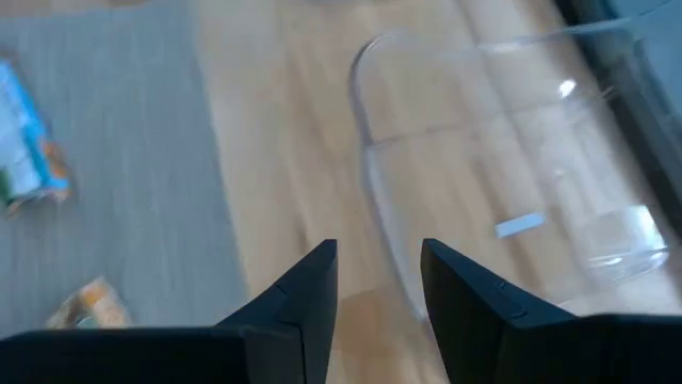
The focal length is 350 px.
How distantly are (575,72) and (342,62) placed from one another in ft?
0.68

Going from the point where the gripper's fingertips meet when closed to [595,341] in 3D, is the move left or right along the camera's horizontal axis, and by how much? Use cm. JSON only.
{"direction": "right", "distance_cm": 1.7}

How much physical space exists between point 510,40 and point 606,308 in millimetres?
229

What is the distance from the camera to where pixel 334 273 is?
0.298ft

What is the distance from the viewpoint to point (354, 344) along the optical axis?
21.8 cm

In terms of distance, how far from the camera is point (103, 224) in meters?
0.22

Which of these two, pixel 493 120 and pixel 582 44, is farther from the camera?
pixel 582 44

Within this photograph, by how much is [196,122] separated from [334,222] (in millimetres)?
120

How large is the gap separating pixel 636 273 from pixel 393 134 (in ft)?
0.69

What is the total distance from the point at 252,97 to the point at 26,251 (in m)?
0.17

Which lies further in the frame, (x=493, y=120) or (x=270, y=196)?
(x=493, y=120)

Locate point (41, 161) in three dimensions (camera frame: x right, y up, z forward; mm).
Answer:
(-185, 20, 206)

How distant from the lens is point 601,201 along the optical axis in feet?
0.89

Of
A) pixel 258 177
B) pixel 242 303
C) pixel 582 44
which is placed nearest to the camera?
pixel 242 303

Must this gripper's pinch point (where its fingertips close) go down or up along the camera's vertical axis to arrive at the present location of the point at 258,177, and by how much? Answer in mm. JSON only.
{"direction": "up", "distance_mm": 30}

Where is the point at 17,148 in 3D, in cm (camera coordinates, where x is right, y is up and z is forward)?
(-19.8, 2.7, 20.5)

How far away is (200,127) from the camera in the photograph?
24.3cm

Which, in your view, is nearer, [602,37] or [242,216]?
[242,216]

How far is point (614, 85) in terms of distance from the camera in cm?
29.4

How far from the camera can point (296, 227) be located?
23.3 cm

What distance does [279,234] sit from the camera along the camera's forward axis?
23.0 centimetres

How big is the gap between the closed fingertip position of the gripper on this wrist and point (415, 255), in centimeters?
13.7

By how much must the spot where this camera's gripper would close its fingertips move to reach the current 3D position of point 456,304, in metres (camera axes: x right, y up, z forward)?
(0.013, -0.006, -0.033)

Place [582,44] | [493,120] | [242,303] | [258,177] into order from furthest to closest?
[582,44] → [493,120] → [258,177] → [242,303]

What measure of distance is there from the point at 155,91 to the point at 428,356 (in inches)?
10.30

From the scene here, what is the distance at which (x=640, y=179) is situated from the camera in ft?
0.92

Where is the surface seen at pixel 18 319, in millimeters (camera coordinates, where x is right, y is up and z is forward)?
(-189, -71, 196)
